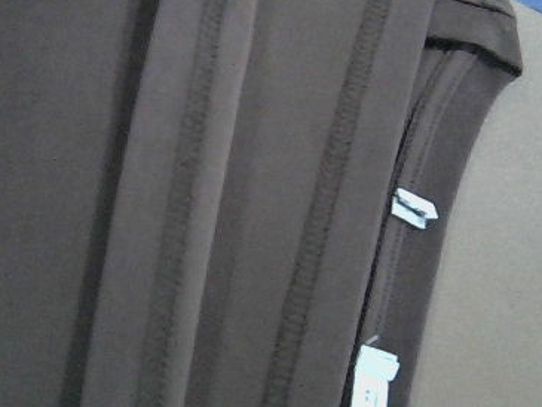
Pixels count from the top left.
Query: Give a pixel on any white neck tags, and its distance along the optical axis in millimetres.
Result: [376, 378], 203 mm
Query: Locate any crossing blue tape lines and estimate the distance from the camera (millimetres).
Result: I can't find the crossing blue tape lines in this picture.
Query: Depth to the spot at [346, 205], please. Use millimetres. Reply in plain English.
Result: Around 207 mm.
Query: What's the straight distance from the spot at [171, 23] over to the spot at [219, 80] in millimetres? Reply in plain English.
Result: Estimated: 22 mm.
